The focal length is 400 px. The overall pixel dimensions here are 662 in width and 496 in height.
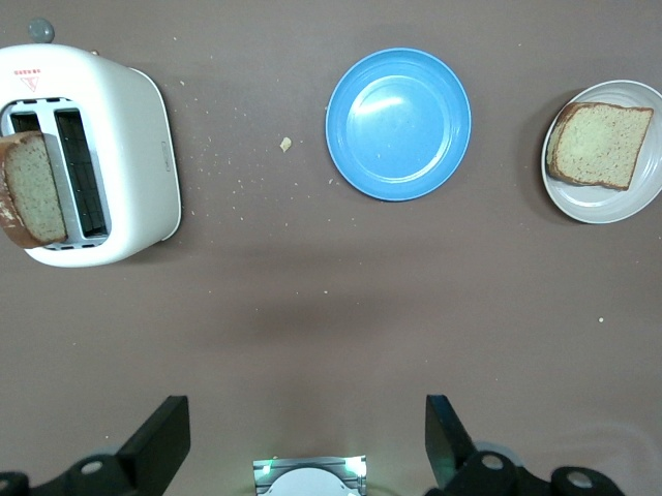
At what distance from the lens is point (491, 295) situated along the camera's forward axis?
2.076 feet

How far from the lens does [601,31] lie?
0.548 metres

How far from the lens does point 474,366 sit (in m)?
0.663

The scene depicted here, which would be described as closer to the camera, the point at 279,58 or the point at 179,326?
the point at 279,58

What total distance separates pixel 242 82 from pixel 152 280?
31.7 cm

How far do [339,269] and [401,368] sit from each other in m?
0.200

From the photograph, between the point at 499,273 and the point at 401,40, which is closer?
the point at 401,40

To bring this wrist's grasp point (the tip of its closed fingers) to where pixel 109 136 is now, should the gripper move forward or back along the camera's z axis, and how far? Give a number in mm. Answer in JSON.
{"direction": "forward", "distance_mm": 234}

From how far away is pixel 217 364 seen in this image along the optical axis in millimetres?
640

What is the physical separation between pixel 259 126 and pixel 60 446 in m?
0.622

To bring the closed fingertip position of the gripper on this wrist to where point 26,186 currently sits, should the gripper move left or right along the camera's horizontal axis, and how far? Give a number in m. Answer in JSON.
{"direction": "left", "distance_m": 0.272}

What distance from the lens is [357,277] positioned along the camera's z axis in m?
0.615

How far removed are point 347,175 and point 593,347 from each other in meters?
0.504

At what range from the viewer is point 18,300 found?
598mm

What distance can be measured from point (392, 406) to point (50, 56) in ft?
2.131

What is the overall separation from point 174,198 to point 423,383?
48.3 cm

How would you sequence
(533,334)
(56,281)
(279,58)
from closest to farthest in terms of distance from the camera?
(279,58) < (56,281) < (533,334)

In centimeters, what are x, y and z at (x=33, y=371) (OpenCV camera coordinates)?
(-47.5, 18.8, 62.8)

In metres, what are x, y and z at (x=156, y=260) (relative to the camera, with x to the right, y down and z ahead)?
(-0.264, 0.012, 0.593)

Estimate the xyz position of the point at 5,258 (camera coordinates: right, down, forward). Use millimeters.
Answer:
(-481, 9, 581)

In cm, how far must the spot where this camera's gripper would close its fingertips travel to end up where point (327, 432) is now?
57.2

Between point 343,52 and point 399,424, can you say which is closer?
point 343,52

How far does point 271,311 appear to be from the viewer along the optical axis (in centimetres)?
62.2

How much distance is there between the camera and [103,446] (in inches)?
26.31

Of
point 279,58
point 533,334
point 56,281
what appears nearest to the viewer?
point 279,58

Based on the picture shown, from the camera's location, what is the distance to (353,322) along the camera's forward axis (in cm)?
63.3

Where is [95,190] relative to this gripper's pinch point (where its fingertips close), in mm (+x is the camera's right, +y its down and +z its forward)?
(-250, -130, 270)
